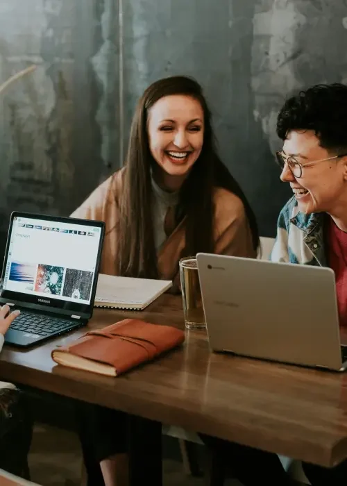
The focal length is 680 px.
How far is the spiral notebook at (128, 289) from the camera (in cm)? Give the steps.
Edges: (97, 282), (170, 288)
Real size ~ 20.2 cm
Size in the image = sqrt((170 - 97)**2 + (288 - 282)**2) = 73 px
Distance from the camera = focal length * real size / size in the image = 680 * 20.2 / 73 = 188.2 cm
